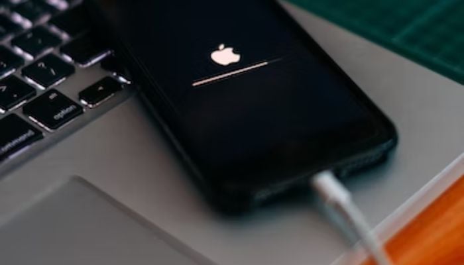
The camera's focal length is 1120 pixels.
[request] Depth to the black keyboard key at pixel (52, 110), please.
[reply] 35.3 cm
